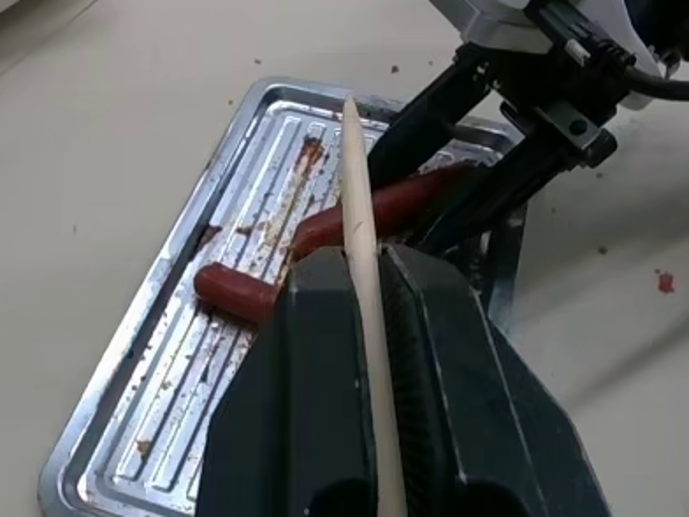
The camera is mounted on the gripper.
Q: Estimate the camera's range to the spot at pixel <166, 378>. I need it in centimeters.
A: It's about 25.6 centimeters away.
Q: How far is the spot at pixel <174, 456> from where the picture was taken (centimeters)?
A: I'd estimate 23.7 centimeters.
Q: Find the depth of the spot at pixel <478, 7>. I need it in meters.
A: Looks like 0.218 meters.
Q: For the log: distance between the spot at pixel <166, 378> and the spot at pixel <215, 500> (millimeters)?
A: I'd say 202 millimeters.
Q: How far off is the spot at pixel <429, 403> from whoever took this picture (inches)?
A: It's about 2.6 inches away.
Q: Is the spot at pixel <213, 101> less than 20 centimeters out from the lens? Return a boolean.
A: false
